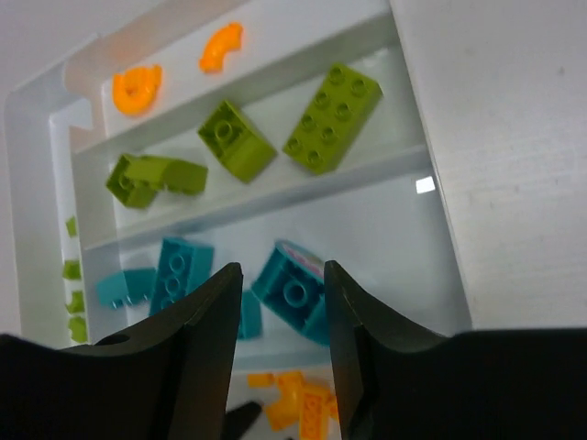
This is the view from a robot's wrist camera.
**Question:** Which lies at a shorter distance from the camera: point (x=231, y=190) or point (x=496, y=22)?
**Answer:** Point (x=496, y=22) is closer.

**Question:** From the camera's point of view, is point (x=215, y=332) or point (x=414, y=306) farther away?
**Answer:** Point (x=414, y=306) is the more distant one.

**Question:** is point (x=386, y=313) closer than 130 mm to the camera
Write 1 for yes and 0 for no.
**Answer:** 1

